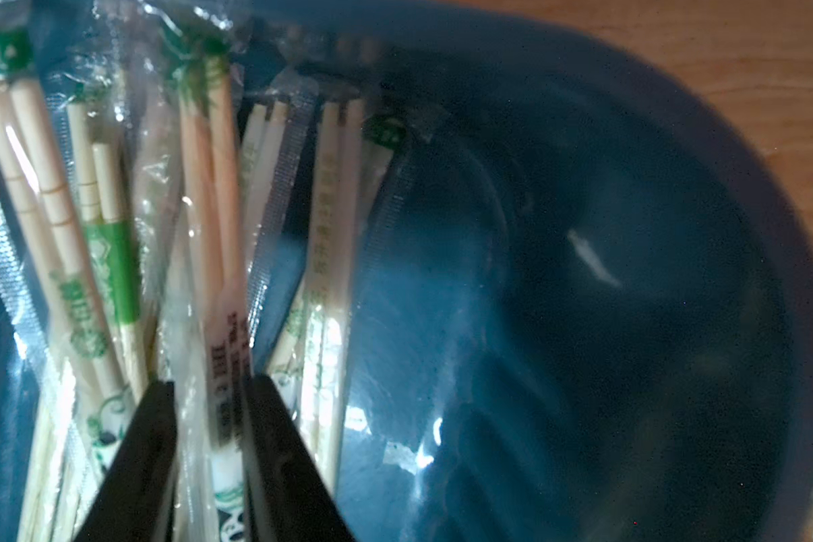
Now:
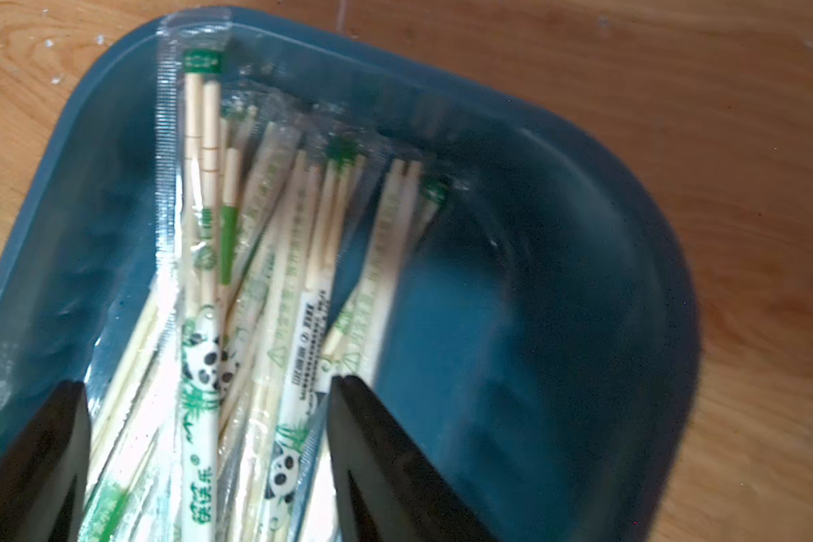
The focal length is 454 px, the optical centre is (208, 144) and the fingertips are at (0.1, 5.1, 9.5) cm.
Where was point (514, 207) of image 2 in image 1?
[495, 140]
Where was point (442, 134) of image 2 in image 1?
[384, 59]
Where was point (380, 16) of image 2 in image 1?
out of view
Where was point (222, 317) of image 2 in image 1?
[138, 384]
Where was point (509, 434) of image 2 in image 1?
[510, 419]
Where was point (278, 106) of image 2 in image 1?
[151, 66]
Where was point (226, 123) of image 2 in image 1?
[83, 109]
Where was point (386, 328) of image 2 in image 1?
[344, 328]
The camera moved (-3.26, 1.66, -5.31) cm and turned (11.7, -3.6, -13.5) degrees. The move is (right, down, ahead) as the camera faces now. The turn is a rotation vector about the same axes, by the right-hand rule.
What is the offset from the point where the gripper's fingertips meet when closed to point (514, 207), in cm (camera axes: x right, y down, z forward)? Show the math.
Same point in image 1: (495, 140)
Lens distortion: small
With the camera's turn undone = (495, 140) rotated by (-11.7, 3.6, 13.5) degrees = (529, 312)
Parallax in y = 312 - 207 = 105 px
Pixels from centre = 312 - 144 = 168 px
Depth = (focal length * move down - pixels from centre * move ahead) / parallax = (454 * 1.66 - 168 * (-5.31)) / 105 = (753.64 - (-892.08)) / 105 = 1645.72 / 105 = 15.7 cm
Right of the camera ≈ 10.6 cm
Down from the camera ≈ 2.0 cm
Offset = (right, down, depth) - fingertips = (10.6, 2.0, 15.7) - (0.1, 5.1, 9.5) = (10.5, -3.1, 6.2) cm
Between the fingers? no
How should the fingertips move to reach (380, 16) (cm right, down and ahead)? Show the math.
Same point in image 1: out of view, so can't triangulate
Estimated depth ≈ 18.5 cm
Right of the camera ≈ 7.0 cm
Down from the camera ≈ -4.9 cm
Offset = (right, down, depth) - fingertips = (7.0, -4.9, 18.5) - (0.1, 5.1, 9.5) = (6.9, -10.0, 9.0) cm
Between the fingers? no
